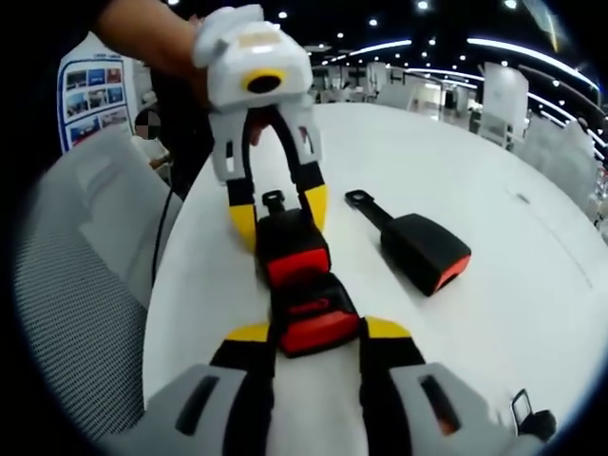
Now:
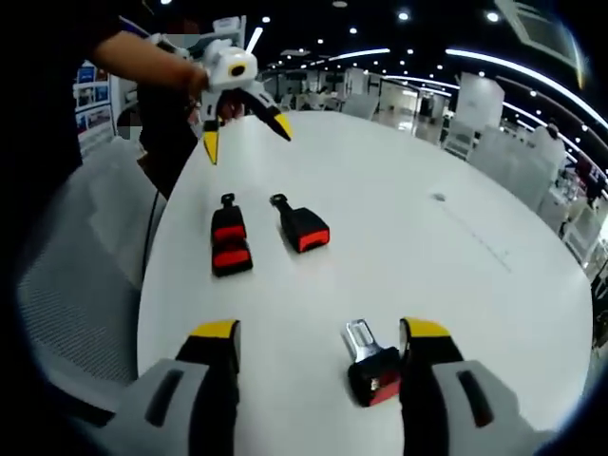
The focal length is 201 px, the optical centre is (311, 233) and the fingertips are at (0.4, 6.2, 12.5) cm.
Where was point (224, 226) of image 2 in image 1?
[291, 251]
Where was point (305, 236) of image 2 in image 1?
[446, 269]
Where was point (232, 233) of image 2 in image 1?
[308, 262]
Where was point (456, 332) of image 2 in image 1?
out of view
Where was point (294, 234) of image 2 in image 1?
[421, 264]
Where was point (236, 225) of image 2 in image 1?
[312, 248]
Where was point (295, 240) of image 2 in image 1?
[428, 275]
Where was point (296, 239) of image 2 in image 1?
[433, 275]
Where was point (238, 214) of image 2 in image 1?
[311, 227]
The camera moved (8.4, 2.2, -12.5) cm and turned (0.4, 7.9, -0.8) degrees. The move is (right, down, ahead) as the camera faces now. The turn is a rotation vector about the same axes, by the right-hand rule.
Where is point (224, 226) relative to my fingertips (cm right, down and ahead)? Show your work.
In image 1: (291, 251)
Lens distortion: too large to triangulate
Depth ≈ 25.4 cm
Right of the camera ≈ -11.7 cm
Down from the camera ≈ -0.9 cm
Offset = (right, down, depth) - fingertips = (-11.7, -0.9, 25.4) - (0.4, 6.2, 12.5) = (-12.1, -7.1, 12.9) cm
Is that point where the fingertips would close? no
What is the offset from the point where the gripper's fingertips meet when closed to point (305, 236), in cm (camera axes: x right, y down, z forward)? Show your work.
In image 1: (446, 269)
Lens distortion: too large to triangulate
Depth ≈ 25.1 cm
Right of the camera = (x - centre x) * depth / focal length = (305 - 311) * 25.1 / 201 = -0.7 cm
Down from the camera = (y - centre y) * depth / focal length = (236 - 233) * 25.1 / 201 = 0.4 cm
Offset = (right, down, depth) - fingertips = (-0.7, 0.4, 25.1) - (0.4, 6.2, 12.5) = (-1.1, -5.8, 12.6) cm
Is that point where the fingertips would close? no
